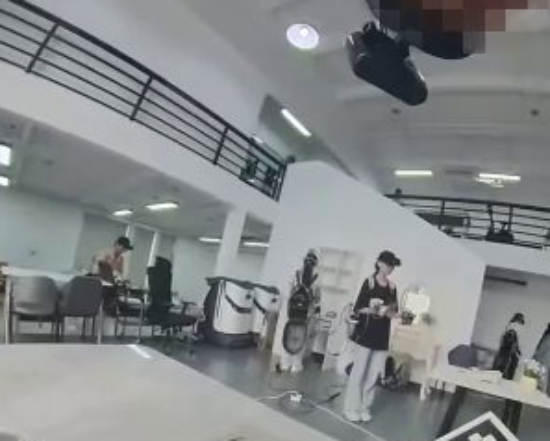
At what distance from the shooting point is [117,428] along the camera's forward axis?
1.254 ft

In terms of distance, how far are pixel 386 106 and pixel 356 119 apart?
1000 millimetres

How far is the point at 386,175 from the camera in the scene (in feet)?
29.362

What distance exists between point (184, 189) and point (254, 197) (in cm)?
126.4

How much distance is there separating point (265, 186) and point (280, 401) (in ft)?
16.420

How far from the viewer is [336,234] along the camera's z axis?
4642 millimetres

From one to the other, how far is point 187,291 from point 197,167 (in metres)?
5.125

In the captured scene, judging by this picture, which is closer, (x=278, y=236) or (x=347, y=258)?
(x=347, y=258)

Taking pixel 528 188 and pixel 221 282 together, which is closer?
pixel 221 282

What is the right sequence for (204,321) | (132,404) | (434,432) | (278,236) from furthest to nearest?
(278,236)
(204,321)
(434,432)
(132,404)

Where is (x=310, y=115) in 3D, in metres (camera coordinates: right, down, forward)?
(0.754, -2.488, 6.736)

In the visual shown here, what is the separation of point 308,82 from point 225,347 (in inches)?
231.20

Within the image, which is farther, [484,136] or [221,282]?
[484,136]

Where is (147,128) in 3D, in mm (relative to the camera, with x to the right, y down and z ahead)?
(-1757, -1305, 3964)

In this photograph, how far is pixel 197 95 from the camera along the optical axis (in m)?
4.729

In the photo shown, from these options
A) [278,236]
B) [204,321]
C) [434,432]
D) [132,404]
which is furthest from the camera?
[278,236]

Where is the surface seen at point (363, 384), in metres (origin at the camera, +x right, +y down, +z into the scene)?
(0.797, 1.516, 2.185)

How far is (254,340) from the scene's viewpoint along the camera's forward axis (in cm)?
444.7

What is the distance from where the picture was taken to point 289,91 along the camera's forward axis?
6233 mm

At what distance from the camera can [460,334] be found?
2950 millimetres

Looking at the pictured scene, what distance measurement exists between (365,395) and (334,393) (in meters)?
0.589

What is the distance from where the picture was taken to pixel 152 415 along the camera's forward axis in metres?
0.450

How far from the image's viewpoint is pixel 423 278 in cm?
352.1
